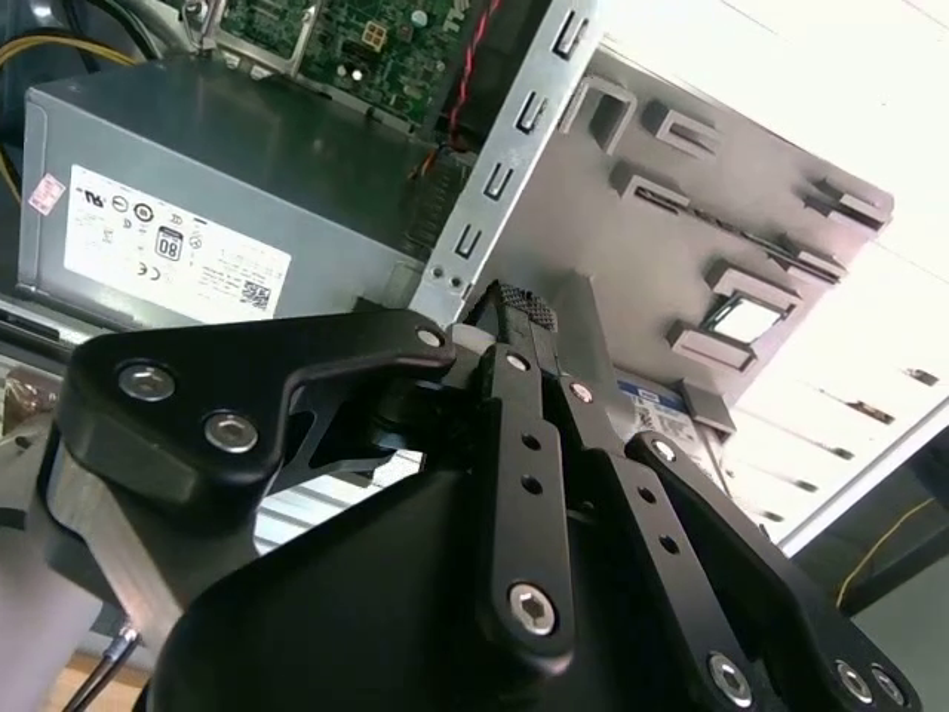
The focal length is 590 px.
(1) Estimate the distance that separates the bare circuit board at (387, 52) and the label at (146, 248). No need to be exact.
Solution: 164 mm
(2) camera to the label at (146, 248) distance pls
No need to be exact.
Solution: 212 mm
